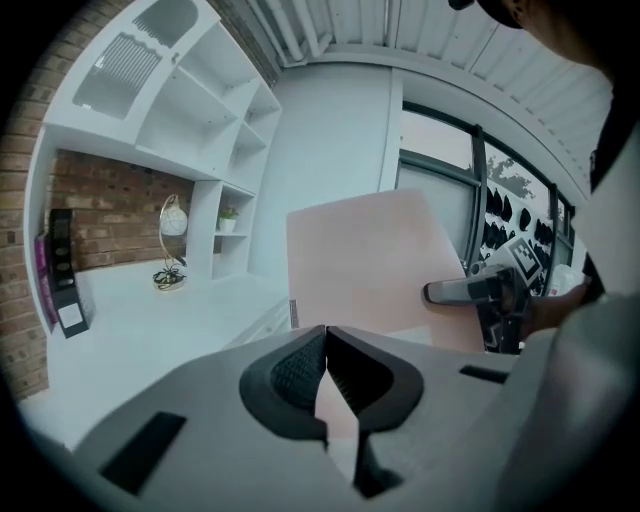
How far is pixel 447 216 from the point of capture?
109.9 cm

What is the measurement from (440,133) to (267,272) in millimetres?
2019

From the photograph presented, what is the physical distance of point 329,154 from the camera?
0.900 m

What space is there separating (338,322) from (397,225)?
0.152 metres

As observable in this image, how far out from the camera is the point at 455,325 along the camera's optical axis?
134 mm

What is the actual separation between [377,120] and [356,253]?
1.202m

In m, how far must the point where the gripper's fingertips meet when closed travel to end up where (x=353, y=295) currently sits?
0.074

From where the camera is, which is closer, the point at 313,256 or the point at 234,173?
the point at 313,256

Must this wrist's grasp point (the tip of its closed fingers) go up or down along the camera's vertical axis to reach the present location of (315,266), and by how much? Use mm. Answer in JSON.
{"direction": "up", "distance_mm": 38}

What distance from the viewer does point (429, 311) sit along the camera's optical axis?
0.150m

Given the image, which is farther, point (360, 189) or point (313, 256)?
point (360, 189)

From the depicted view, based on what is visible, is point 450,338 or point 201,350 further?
point 201,350

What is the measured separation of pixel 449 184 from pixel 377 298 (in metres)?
1.569

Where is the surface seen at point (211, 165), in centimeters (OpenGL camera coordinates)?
(-53.0, 43.3, -57.1)

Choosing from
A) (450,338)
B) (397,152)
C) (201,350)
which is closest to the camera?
(450,338)

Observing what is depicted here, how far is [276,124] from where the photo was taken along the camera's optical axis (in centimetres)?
80.0

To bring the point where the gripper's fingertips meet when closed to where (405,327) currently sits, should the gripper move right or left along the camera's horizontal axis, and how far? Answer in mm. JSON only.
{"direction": "right", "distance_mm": 88}

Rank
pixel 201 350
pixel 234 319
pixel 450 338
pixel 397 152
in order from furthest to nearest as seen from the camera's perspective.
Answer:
pixel 397 152 > pixel 234 319 > pixel 201 350 > pixel 450 338

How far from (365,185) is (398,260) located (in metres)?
0.859

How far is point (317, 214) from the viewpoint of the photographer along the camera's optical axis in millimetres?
238

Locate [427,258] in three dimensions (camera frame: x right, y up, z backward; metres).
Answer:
(0.137, -0.005, -0.172)

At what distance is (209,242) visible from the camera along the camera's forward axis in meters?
0.629

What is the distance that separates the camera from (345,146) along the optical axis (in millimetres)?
881

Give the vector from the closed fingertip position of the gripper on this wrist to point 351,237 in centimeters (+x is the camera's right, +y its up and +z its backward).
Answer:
(3.4, 7.8, -9.5)

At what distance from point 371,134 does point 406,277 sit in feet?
3.668

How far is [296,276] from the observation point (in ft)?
0.670

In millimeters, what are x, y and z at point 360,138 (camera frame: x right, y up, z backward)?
(265, 793, -862)
